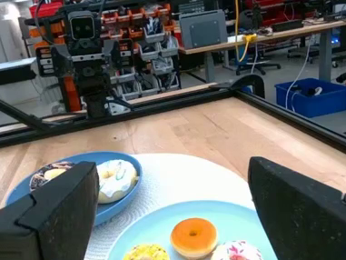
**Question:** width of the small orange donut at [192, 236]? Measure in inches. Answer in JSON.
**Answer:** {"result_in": 1.9}

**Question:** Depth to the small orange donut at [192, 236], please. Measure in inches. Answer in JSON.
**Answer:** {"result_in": 12.1}

